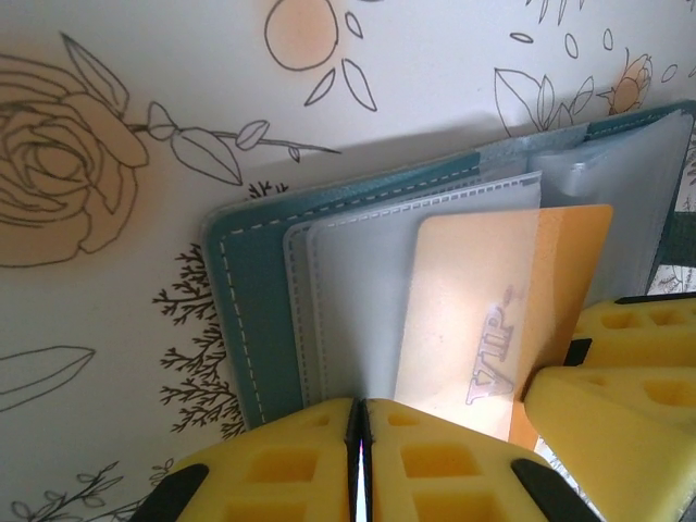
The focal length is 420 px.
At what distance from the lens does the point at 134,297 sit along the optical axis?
6.5 centimetres

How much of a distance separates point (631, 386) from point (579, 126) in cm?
6.4

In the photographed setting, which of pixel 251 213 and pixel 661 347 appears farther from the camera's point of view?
pixel 661 347

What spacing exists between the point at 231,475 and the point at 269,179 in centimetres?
4.5

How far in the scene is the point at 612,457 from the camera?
93mm

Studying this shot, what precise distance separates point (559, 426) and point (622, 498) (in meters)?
0.019

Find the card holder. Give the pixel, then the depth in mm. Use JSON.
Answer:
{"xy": [245, 283], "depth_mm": 72}

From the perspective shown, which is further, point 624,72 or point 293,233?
point 624,72

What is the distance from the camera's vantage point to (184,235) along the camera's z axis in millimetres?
66

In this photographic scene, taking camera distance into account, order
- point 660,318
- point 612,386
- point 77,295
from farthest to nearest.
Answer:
point 660,318 → point 612,386 → point 77,295

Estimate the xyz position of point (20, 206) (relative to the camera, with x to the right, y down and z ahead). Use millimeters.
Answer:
(-42, -7, 53)

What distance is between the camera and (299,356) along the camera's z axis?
82mm

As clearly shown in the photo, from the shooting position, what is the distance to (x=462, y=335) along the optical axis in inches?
3.79

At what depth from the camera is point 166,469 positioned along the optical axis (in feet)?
0.258

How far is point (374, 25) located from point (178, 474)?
0.252ft

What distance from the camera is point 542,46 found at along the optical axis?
95 mm

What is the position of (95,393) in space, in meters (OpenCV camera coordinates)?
(-0.041, 0.021, 0.066)

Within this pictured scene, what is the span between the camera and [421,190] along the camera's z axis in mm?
81
